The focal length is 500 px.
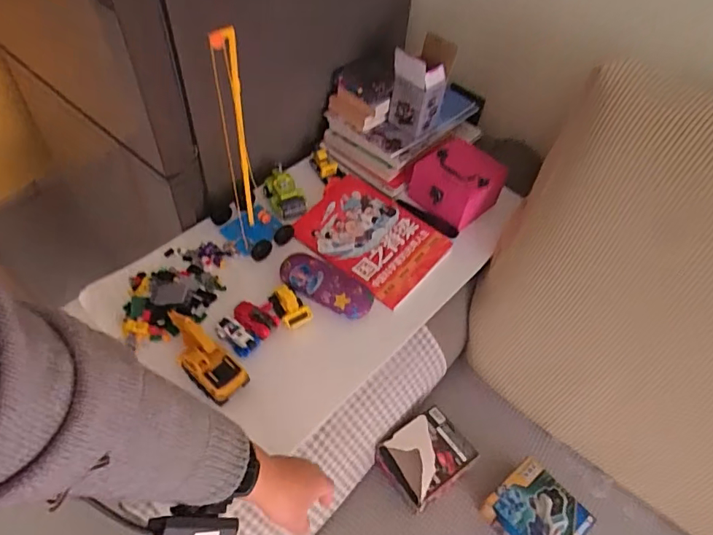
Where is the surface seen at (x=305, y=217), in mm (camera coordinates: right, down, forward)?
(-88, -86, 870)

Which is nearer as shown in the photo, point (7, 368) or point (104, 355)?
point (7, 368)

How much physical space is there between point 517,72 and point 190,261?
111.1 centimetres

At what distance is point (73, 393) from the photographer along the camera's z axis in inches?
11.05

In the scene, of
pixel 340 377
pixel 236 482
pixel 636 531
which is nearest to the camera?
pixel 236 482

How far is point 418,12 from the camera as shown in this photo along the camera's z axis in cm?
110.6

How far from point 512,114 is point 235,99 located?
3.668 ft

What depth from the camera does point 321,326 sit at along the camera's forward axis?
29.39 inches

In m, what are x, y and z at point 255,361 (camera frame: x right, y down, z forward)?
(-0.147, 0.138, 0.734)

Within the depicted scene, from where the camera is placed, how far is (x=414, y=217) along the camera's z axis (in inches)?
34.76

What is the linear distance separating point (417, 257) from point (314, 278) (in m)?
0.177

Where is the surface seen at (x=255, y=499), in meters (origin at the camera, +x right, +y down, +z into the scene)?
(-0.092, 0.213, 0.461)

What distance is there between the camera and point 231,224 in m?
0.841

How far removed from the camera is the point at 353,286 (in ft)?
2.540

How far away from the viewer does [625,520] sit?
841mm

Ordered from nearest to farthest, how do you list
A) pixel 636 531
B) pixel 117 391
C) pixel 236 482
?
pixel 117 391 < pixel 236 482 < pixel 636 531

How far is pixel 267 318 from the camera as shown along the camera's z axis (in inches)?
28.36

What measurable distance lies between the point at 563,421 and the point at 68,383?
2.808 ft

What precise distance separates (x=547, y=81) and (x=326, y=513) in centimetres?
130.7

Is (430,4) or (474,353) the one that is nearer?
(474,353)

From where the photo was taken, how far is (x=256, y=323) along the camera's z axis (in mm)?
723

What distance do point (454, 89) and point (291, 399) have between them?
0.753 metres

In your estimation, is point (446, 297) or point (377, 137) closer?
point (446, 297)
